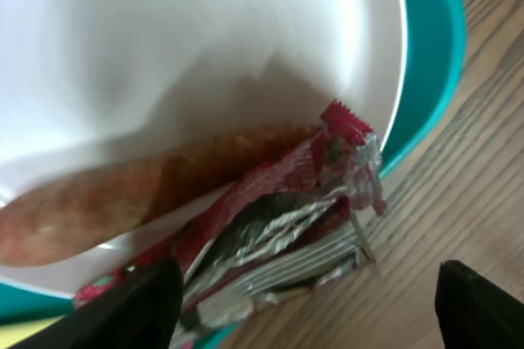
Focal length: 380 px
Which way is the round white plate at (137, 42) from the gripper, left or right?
left
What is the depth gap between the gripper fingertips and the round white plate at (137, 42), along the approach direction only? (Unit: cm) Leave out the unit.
6
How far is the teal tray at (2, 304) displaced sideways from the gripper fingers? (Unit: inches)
left by 5
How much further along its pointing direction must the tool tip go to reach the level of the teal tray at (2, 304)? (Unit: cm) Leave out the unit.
5
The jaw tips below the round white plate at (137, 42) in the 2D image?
yes
